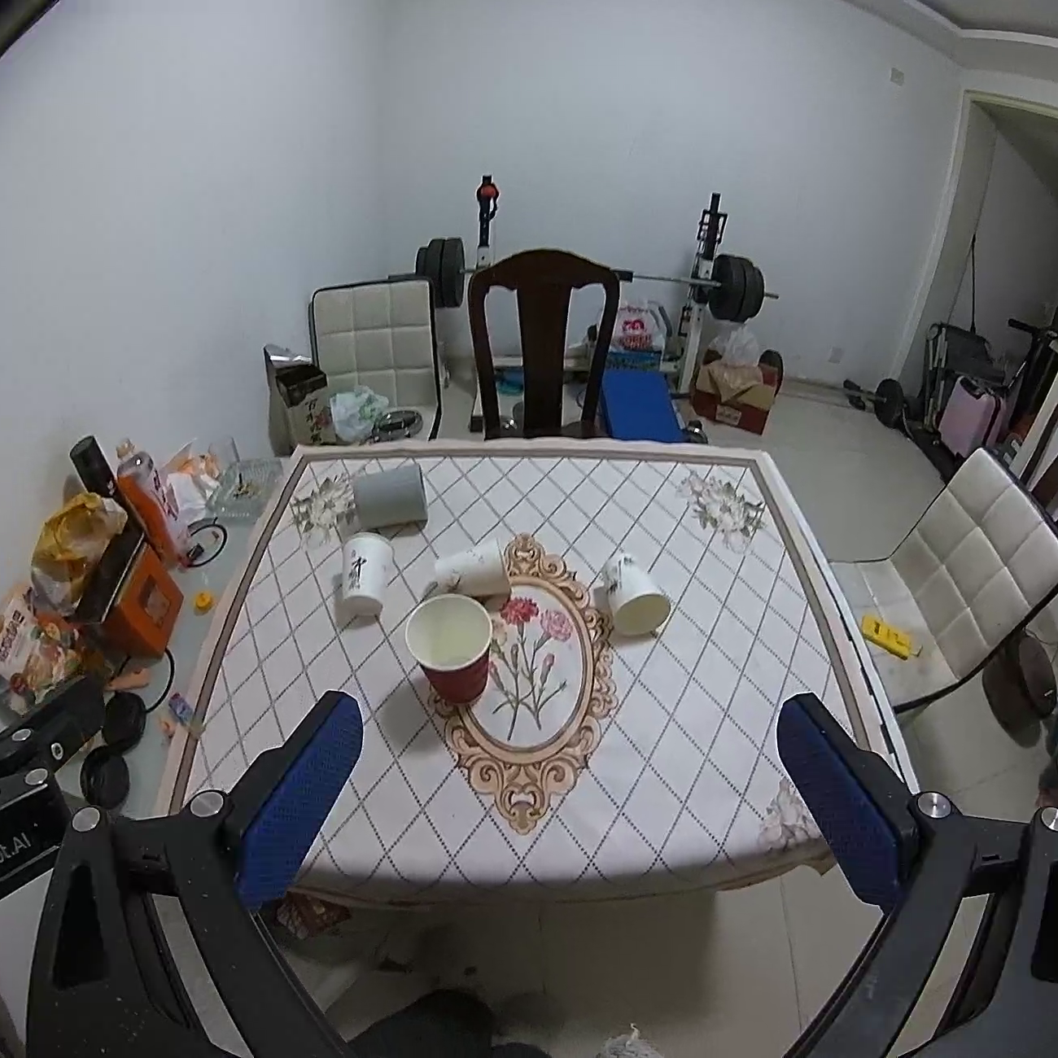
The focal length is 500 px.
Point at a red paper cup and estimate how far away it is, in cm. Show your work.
Pixel: (448, 630)
Edge pixels: (408, 649), (488, 649)
Size in the image = 488 - 408 = 80 px
Actual size ≈ 8.0 cm
Distance = focal length × actual size / size in the image = 500 × 8.0 / 80 = 50.0 cm
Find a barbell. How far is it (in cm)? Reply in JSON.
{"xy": [736, 288], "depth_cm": 187.6}
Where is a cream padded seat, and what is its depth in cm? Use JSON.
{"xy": [985, 556], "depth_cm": 85.5}
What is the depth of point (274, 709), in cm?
51.4
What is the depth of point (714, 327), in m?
2.191
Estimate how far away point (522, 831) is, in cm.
45.1
